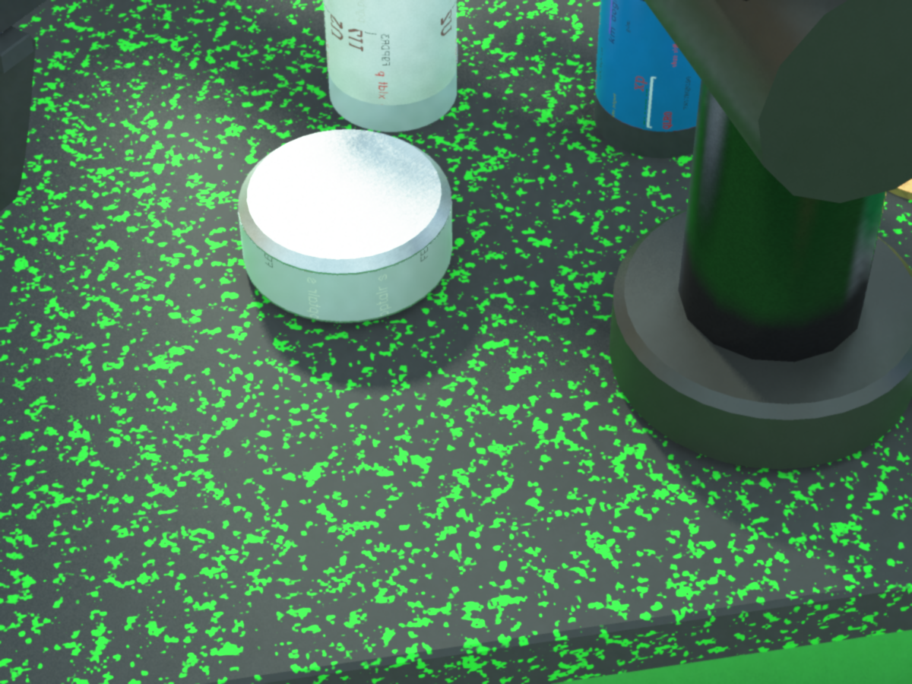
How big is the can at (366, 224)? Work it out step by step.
True size ≈ 8.3 cm
Edge pixels: (240, 231), (451, 220)
Size in the image = √((451 - 240)² + (231 - 220)²) = 211 px
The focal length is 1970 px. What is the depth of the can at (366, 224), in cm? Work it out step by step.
Depth = focal length × true size / size in the image = 1970 × 8.3 / 211 = 77.5 cm
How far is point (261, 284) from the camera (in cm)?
78.0
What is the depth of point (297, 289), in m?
0.765
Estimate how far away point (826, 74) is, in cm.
59.6
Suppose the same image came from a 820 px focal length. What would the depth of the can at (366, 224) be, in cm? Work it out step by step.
Depth = focal length × true size / size in the image = 820 × 8.3 / 211 = 32.3 cm
